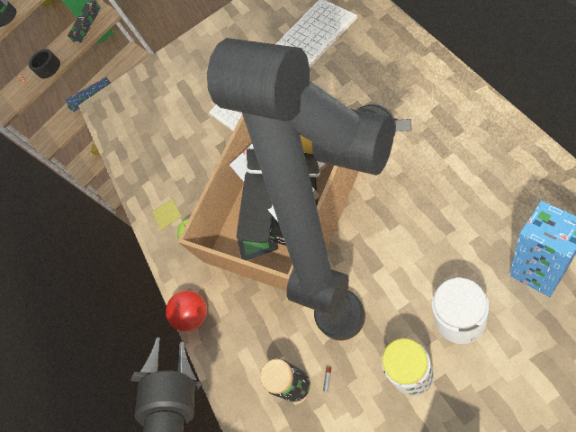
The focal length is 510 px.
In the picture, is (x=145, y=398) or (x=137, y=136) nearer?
(x=145, y=398)

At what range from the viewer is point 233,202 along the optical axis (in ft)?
3.846

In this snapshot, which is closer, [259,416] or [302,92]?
[302,92]

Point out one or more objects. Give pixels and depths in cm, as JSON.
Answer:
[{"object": "jar", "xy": [460, 310], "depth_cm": 81.5}, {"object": "box", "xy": [544, 248], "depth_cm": 75.2}]

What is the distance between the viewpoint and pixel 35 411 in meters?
0.878

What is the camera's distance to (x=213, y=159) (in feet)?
4.112

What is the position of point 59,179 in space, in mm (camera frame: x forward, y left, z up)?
(1639, 732, 117)

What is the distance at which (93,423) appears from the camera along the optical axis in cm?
100.6

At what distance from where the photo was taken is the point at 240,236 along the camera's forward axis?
40.54 inches

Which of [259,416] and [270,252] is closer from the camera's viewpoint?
[259,416]

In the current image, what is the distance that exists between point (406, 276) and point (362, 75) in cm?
51.8

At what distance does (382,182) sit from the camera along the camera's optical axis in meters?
1.090

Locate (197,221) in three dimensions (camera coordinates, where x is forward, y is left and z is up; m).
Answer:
(1.065, 0.189, -0.012)

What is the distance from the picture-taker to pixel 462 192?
3.371 feet

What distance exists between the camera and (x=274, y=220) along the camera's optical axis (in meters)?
1.052

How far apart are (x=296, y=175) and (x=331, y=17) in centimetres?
86.4

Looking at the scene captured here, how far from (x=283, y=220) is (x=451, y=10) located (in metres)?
0.692

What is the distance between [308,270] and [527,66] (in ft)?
1.912
